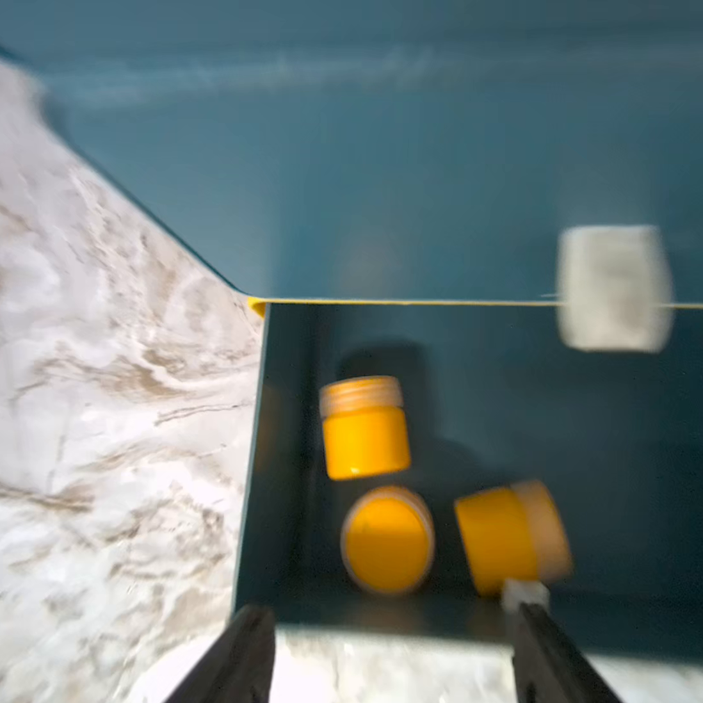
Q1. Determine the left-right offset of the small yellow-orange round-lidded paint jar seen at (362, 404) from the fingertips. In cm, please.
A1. Left 1.3 cm

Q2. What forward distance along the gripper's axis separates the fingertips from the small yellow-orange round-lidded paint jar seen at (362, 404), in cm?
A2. 8.0 cm

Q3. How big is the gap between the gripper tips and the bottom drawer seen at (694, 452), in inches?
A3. 6.2 in

